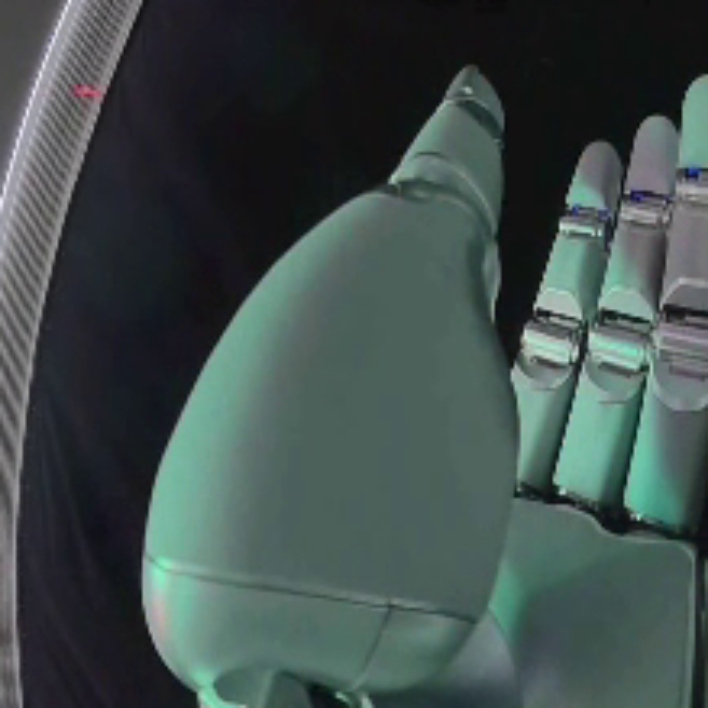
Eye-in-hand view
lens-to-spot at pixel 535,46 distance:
57 cm
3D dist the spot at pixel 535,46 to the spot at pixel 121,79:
109 cm
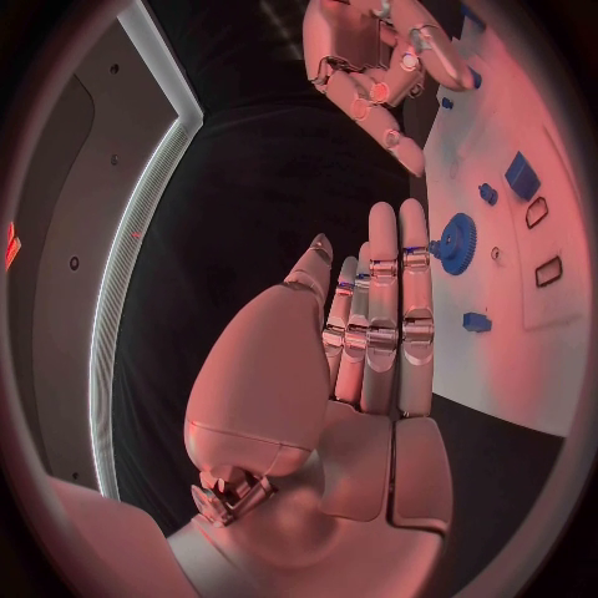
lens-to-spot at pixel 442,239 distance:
16 cm
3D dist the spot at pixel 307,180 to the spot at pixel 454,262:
71 cm
